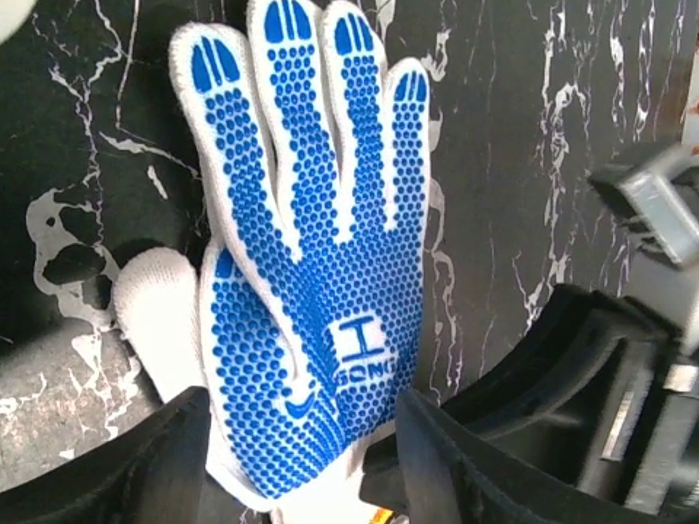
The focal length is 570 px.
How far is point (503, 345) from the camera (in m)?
0.359
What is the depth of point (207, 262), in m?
0.185
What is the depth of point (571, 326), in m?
0.226
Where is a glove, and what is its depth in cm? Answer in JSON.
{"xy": [305, 320], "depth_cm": 20.4}
